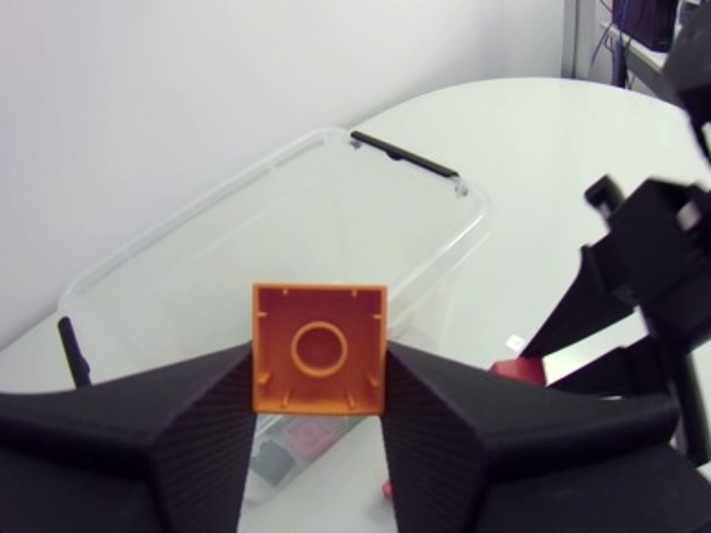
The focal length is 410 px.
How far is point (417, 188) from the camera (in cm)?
30.7
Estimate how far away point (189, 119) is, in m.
0.554
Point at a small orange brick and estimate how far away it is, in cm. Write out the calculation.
Position in the image: (320, 323)
Edge pixels: (253, 348), (384, 348)
Span in pixels = 384 - 253 = 131 px
True span ≈ 3.2 cm
Depth = focal length * true span / span in pixels = 410 * 3.2 / 131 = 10.0 cm
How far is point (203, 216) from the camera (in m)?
0.328
